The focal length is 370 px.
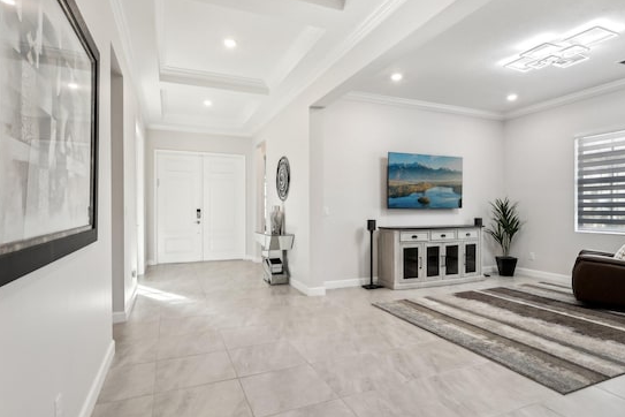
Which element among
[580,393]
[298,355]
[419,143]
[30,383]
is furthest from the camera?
[419,143]

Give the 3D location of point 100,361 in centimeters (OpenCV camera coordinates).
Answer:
(-133, 96, 238)

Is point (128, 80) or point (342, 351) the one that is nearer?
point (342, 351)

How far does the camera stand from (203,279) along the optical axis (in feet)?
18.8

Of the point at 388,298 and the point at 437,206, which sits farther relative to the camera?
the point at 437,206

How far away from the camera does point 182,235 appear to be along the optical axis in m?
7.34

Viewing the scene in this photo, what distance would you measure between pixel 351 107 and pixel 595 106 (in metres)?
3.39

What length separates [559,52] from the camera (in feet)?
12.1

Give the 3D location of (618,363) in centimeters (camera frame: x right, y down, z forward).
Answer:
(219, 111, 257)

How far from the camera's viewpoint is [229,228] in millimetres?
7708

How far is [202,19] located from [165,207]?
14.8ft

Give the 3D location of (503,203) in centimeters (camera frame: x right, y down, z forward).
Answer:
(333, -9, 629)

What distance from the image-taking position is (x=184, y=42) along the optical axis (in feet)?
12.9

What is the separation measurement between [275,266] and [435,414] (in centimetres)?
356

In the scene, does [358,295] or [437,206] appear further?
[437,206]

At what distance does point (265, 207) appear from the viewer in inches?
288

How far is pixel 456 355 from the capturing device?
2.79 metres

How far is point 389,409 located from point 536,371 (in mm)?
1168

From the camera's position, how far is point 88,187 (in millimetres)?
1953

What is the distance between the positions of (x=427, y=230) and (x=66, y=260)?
4.43 m

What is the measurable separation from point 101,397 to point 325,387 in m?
1.33

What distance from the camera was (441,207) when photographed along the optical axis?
576 centimetres

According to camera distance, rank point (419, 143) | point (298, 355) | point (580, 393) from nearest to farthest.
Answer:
1. point (580, 393)
2. point (298, 355)
3. point (419, 143)
